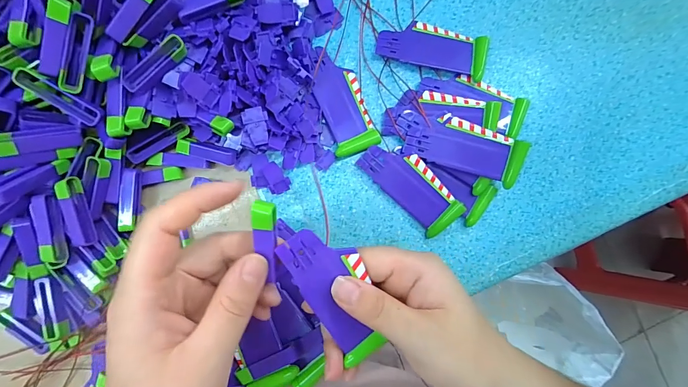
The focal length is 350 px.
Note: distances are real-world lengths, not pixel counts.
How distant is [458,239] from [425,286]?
0.12 metres

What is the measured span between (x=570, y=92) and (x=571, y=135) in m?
0.04

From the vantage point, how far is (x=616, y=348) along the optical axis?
62.5 centimetres

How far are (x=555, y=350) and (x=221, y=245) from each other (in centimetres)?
74.3

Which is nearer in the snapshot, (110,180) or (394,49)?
(110,180)

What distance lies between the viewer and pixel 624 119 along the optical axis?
0.971ft

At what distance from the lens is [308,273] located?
18.8 cm

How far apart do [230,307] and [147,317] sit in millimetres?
35

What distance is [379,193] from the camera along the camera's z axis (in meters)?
0.29

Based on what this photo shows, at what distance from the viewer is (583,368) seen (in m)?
0.66

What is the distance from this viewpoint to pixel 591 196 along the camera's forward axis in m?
0.29

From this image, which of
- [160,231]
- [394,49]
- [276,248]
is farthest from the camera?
[394,49]

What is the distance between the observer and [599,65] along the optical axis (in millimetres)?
296

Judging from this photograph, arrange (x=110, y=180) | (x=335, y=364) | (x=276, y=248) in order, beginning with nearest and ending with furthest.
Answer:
(x=276, y=248), (x=335, y=364), (x=110, y=180)

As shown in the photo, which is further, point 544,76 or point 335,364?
point 544,76

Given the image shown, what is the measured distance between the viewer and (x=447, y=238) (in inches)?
11.46

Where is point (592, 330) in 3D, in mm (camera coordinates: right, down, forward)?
(465, 256, 648)

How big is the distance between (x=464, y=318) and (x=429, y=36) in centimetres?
21.9

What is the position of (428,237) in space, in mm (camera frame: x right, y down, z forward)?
(70, 37, 287)

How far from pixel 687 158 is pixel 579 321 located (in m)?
0.49

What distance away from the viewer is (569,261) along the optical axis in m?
0.99

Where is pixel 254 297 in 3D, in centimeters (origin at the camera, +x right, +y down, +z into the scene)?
(-4.5, 5.2, 17.4)

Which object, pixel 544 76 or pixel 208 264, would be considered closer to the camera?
pixel 208 264
